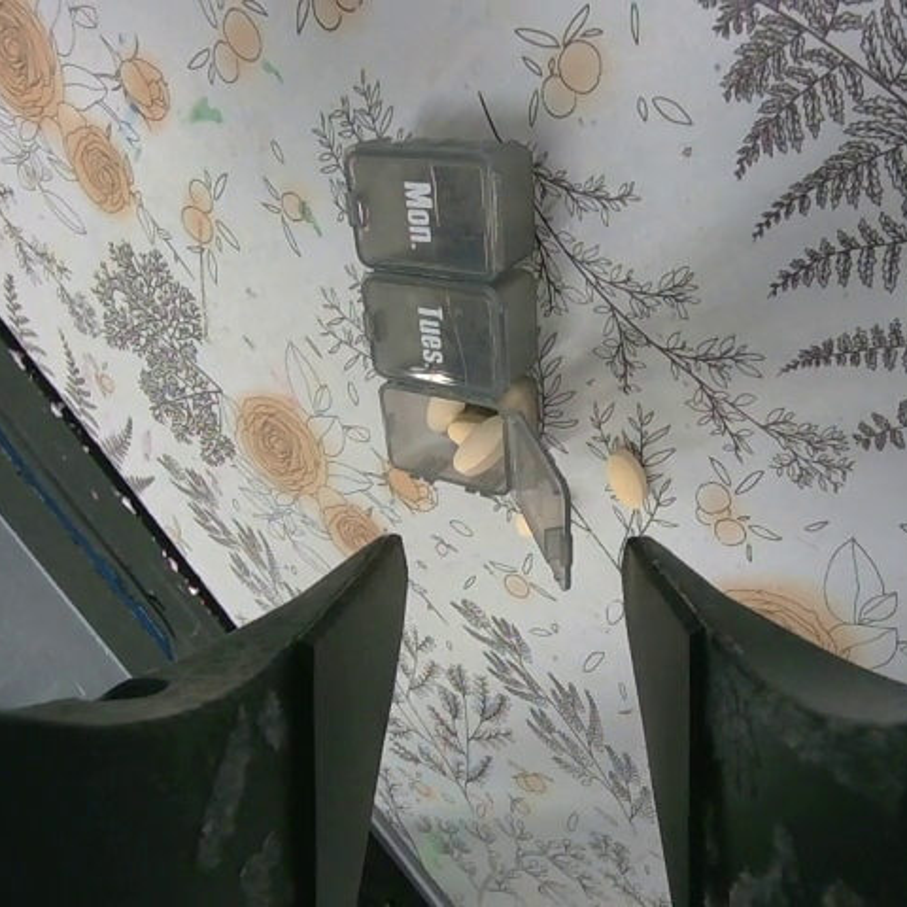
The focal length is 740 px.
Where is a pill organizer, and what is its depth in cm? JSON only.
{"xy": [444, 208], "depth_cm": 16.0}
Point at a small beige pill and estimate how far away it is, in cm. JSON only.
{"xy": [626, 473], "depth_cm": 19.3}
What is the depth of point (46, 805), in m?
0.046
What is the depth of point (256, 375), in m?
0.250
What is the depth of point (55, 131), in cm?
23.9
